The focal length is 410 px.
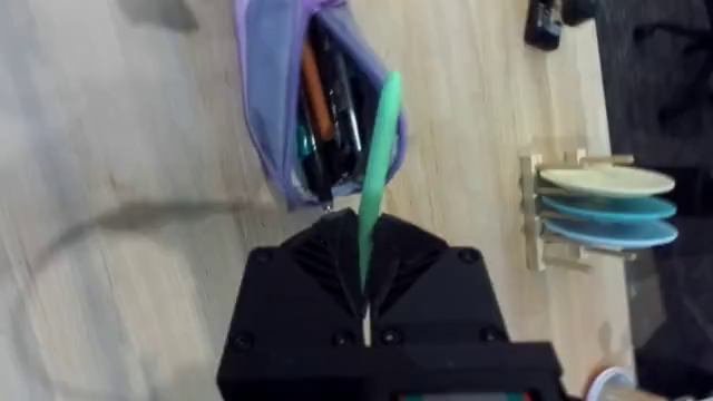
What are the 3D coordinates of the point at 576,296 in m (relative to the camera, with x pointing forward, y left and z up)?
(0.492, -0.260, -0.124)

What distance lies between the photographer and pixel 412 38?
38.7cm

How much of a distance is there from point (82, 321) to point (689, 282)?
2446 millimetres

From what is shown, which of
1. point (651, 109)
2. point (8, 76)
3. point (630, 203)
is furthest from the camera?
point (651, 109)

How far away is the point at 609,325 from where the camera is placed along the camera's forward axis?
52.0 cm

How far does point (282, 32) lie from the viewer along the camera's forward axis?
26.7 centimetres

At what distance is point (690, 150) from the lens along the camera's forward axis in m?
1.943

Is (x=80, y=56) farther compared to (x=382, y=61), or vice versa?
(x=382, y=61)

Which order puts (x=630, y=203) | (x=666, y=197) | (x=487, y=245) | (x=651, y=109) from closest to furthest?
1. (x=630, y=203)
2. (x=487, y=245)
3. (x=666, y=197)
4. (x=651, y=109)

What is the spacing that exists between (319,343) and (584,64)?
1.611 feet

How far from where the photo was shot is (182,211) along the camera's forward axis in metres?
0.315

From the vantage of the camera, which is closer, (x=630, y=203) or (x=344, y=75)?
(x=344, y=75)

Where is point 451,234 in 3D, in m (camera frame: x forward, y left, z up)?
(0.415, -0.092, -0.041)

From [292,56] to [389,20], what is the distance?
150mm

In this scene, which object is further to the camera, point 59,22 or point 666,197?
point 666,197

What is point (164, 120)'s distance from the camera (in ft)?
1.009

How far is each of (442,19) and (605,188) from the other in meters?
0.219

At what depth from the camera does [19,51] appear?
0.272 meters

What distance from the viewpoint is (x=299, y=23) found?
25.6 centimetres

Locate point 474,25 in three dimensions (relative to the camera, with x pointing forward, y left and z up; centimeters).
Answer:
(41.5, -11.5, 17.3)

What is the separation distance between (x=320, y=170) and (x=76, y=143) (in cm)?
17.2

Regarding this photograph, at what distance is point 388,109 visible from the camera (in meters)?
0.181

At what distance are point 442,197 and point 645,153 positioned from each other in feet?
6.079
